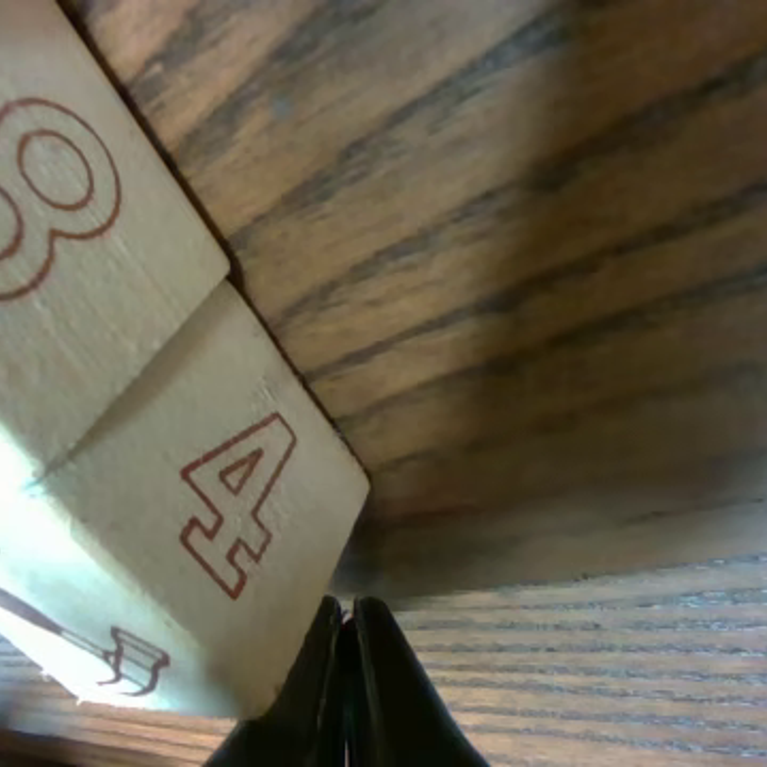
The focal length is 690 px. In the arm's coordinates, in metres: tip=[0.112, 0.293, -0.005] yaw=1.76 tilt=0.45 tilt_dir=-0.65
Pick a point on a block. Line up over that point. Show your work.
Block: pixel (143, 572)
Going straight down, the gripper lands at: (358, 592)
Offset right in the picture ≈ -0.009 m
Offset up in the picture ≈ 0.042 m
Picture right, in the arm's axes = (cos(yaw), sin(yaw)) = (cos(1.76), sin(1.76)) = (-0.188, 0.982)
Picture up, in the arm's axes = (-sin(yaw), cos(yaw)) = (-0.982, -0.188)
Move = offset right × picture right + offset up × picture up = -0.009 × (-0.188, 0.982) + 0.042 × (-0.982, -0.188) = (-0.040, -0.017) m
New position = tip + move = (0.112, 0.293) + (-0.040, -0.017) = (0.072, 0.276) m
Distance to move = √((-0.040)² + (-0.017)²) = 0.043 m
Lined up before moving (within 0.02 m)? 0.043 ≥ 0.02, so no
